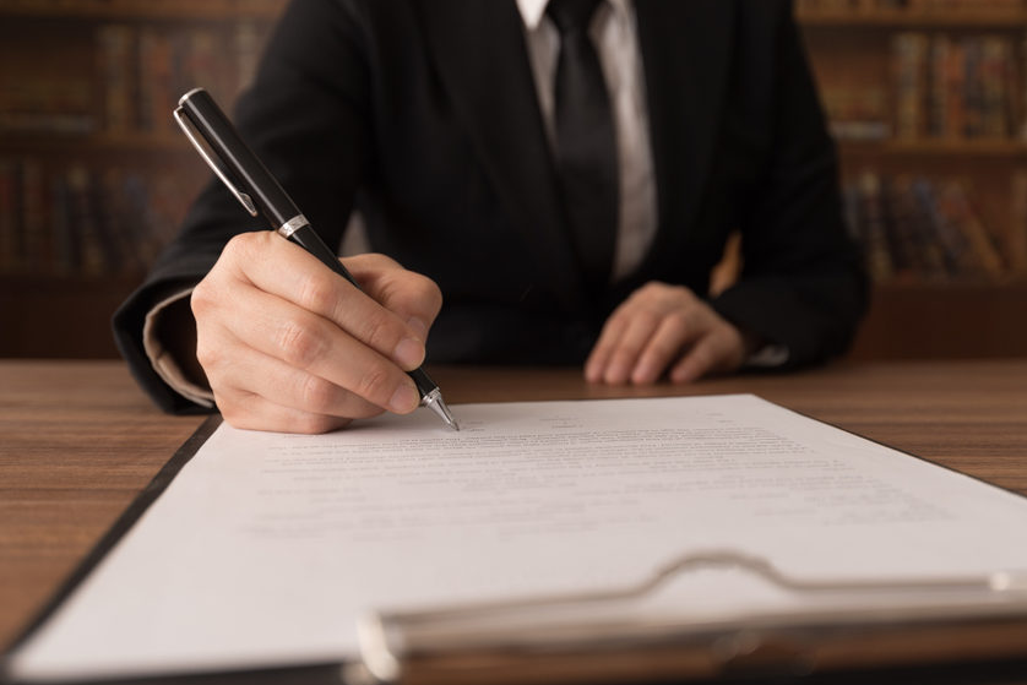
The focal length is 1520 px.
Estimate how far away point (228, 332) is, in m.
0.412
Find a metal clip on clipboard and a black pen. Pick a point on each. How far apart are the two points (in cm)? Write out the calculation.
Metal clip on clipboard: pixel (715, 643), depth ≈ 25.5 cm
Black pen: pixel (270, 202), depth ≈ 42.4 cm
Difference across the image ≈ 14.3 cm
Depth difference = 42.4 - 25.5 = 16.9 cm
Distance = sqrt(difference across the image^2 + depth difference^2) = sqrt(14.3^2 + 16.9^2) = 22.1 cm
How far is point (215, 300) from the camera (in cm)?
41.4
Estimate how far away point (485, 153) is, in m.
0.616
